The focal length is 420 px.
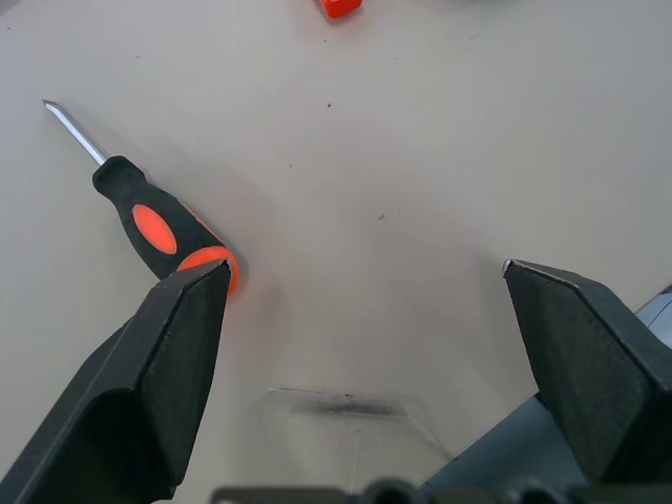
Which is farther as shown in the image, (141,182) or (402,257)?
(141,182)

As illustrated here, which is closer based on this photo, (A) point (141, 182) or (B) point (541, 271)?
(B) point (541, 271)

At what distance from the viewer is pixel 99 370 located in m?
0.06

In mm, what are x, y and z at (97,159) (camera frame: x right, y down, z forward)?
(-97, -38, 167)

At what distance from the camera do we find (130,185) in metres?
0.15

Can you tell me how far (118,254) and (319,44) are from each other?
0.11 m

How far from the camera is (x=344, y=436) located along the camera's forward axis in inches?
4.19

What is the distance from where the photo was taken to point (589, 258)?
10.7 centimetres

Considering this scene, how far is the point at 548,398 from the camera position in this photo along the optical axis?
3.23 inches

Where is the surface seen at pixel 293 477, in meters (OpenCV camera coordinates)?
(-0.011, 0.057, 0.105)

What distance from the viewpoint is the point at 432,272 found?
11.6 cm

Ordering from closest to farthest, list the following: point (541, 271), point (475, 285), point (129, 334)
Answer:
point (129, 334) → point (541, 271) → point (475, 285)

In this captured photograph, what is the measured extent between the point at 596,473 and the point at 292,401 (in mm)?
71

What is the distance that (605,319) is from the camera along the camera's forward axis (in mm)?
67

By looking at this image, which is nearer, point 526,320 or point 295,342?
point 526,320

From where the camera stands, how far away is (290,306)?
4.80 inches

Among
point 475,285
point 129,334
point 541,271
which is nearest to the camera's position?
point 129,334

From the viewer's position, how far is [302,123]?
0.15 m

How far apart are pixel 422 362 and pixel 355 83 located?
0.10 m

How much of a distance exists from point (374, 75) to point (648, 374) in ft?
0.42

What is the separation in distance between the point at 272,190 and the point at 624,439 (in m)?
0.11

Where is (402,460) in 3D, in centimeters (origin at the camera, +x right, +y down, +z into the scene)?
(1.6, 5.1, 10.1)

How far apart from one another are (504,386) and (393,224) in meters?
0.05
